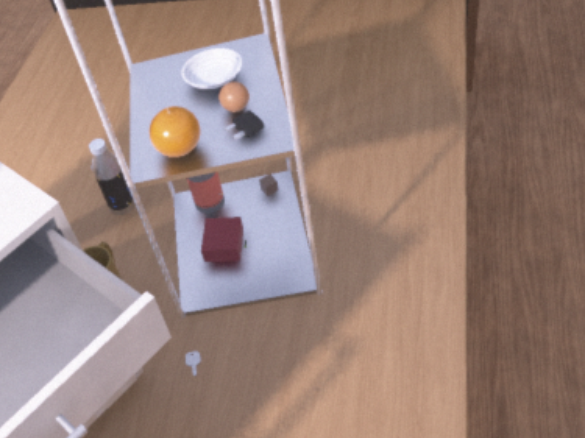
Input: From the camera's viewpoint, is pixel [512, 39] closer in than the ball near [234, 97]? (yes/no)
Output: no
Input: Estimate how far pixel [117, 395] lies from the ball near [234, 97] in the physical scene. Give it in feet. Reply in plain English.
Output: A straight line from the ball near [234, 97] to pixel [117, 395] would be 1.6 ft long.
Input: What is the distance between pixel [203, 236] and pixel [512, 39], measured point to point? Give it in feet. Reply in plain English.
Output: The direct distance between pixel [203, 236] and pixel [512, 39] works out to 5.8 ft.
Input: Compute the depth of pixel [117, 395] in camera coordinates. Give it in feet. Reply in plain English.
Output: The distance from the camera to pixel [117, 395] is 3.5 ft.
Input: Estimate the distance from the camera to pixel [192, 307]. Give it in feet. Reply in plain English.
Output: The scene depth at pixel [192, 307] is 3.9 ft.
